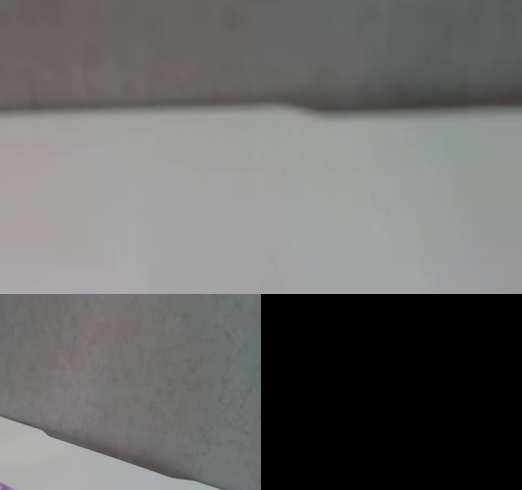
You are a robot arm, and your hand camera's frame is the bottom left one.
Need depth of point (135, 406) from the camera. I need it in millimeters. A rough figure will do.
Point (135, 406) sits about 586 mm away.
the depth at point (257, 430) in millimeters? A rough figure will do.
I'd say 492 mm.
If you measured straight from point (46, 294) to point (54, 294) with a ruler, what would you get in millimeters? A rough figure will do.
Roughly 23 mm.
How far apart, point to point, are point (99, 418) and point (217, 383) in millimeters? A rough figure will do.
Close to 282 mm.
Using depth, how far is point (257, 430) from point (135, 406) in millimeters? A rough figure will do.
250 mm
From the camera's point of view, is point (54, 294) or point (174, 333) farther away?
Point (54, 294).
